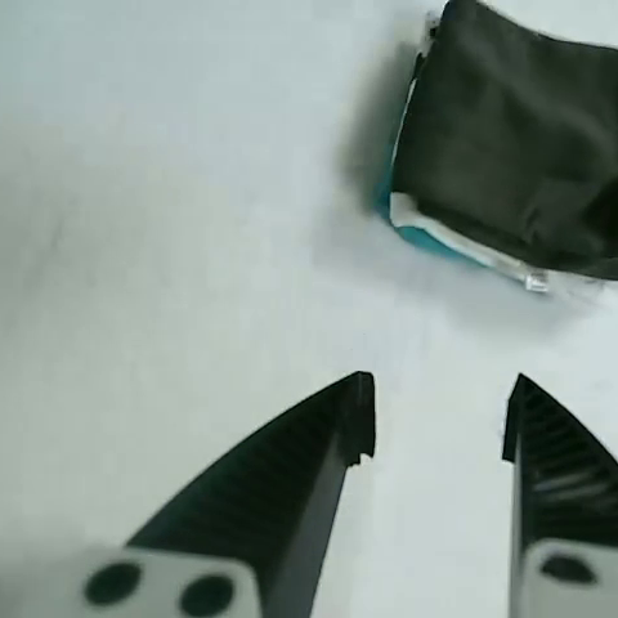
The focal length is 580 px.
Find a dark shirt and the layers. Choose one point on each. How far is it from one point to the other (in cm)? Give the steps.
Dark shirt: at (560, 153), depth ≈ 31.4 cm
Layers: at (416, 233), depth ≈ 33.9 cm
Gap in the image plane ≈ 8.6 cm
Depth gap = 33.9 − 31.4 = 2.5 cm
Distance = √(gap in the image plane² + depth gap²) = √(8.6² + 2.5²) = 9.0 cm
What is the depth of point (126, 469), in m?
0.293
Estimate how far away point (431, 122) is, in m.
0.304
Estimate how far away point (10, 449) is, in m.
0.283
